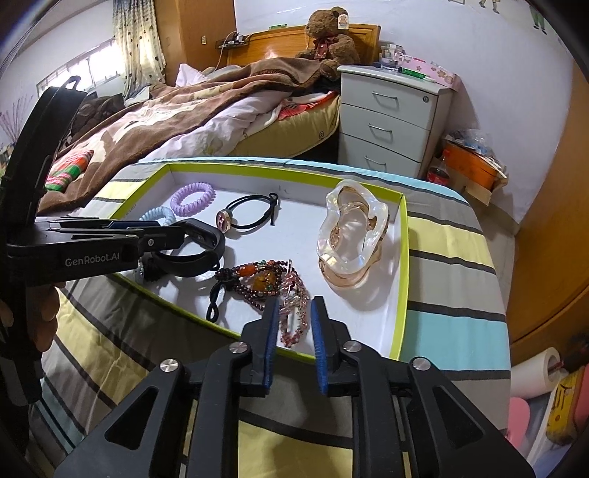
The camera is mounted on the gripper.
Work out how far the spot at (172, 343) is from the camera's viewpoint. Report lengths in mm. Roughly is fine. Use a full sentence.
Judging by eye, the spot at (172, 343) is 136 millimeters from the camera.
Work out how far the spot at (201, 308) is from the camera's viewpoint. Report lengths in mm. Roughly is fine. Use a full sentence.
Judging by eye, the spot at (201, 308) is 152 millimeters from the camera.
Work out how far the spot at (271, 289) is from the camera's viewpoint. Report lengths in mm. Roughly is fine. Use a full sentence.
Judging by eye, the spot at (271, 289) is 151 millimeters from the camera.
